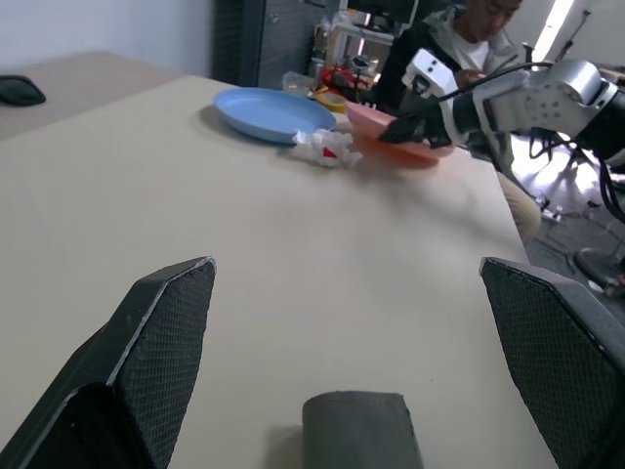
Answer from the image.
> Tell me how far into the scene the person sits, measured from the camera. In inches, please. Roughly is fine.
43 inches
